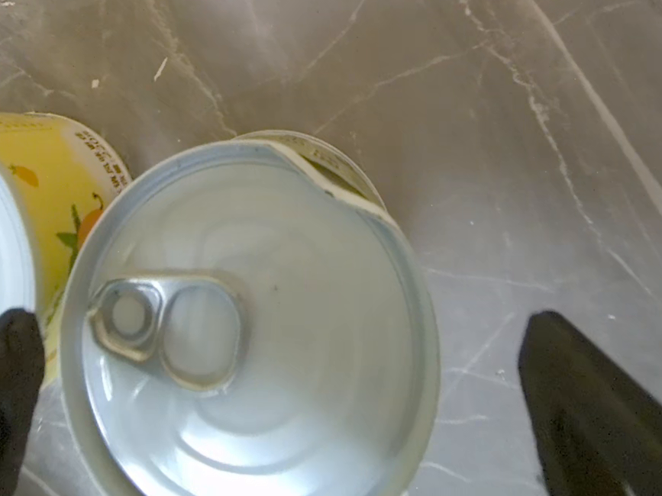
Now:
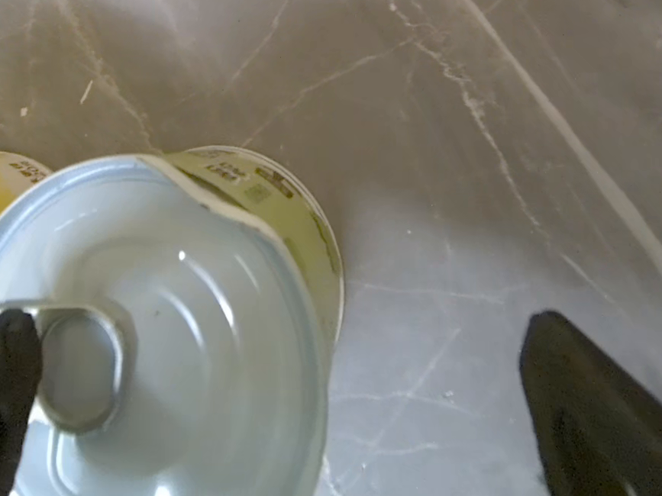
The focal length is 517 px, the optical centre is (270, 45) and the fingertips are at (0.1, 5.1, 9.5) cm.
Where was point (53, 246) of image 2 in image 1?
[176, 219]
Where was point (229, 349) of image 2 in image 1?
[345, 326]
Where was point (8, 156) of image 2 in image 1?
[72, 124]
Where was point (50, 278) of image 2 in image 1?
[172, 249]
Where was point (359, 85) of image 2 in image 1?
[431, 83]
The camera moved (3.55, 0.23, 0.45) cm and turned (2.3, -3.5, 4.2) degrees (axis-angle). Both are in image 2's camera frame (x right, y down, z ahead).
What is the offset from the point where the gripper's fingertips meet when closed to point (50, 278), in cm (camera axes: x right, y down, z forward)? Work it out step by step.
Same point in image 1: (172, 249)
Lens distortion: small
Corrected for the turn = (172, 249) rotated by (-2.3, 3.5, -4.2) degrees = (219, 277)
Shift in x = 219 - 50 = 169 px
Pixels from centre = 219 - 270 = -51 px
Depth = (focal length * move right - pixels from centre * move ahead) / shift = (517 * 3.55 - (-51) * 0.45) / 169 = (1835.35 - (-22.95)) / 169 = 1858.3 / 169 = 11.0 cm
Right of the camera: about -4.7 cm
Down from the camera: about 4.6 cm
Offset = (right, down, depth) - fingertips = (-4.7, 4.6, 11.0) - (0.1, 5.1, 9.5) = (-4.8, -0.5, 1.5) cm
If I closed now, would that point be between the fingertips? maybe
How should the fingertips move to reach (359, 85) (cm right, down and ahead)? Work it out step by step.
Same point in image 1: (431, 83)
Lens distortion: small
Corrected for the turn = (431, 83) rotated by (-2.3, 3.5, -4.2) degrees = (470, 92)
Shift in x = 470 - 359 = 111 px
Pixels from centre = 470 - 270 = 200 px
Depth = (focal length * move right - pixels from centre * move ahead) / shift = (517 * 3.55 - 200 * 0.45) / 111 = (1835.35 - 90) / 111 = 1745.35 / 111 = 15.7 cm
Right of the camera = (x - centre x) * depth / focal length = (359 - 270) * 15.7 / 517 = 2.7 cm
Down from the camera = (y - centre y) * depth / focal length = (85 - 45) * 15.7 / 517 = 1.2 cm
Offset = (right, down, depth) - fingertips = (2.7, 1.2, 15.7) - (0.1, 5.1, 9.5) = (2.6, -3.9, 6.2) cm
If I closed now, would that point be between the fingertips? no
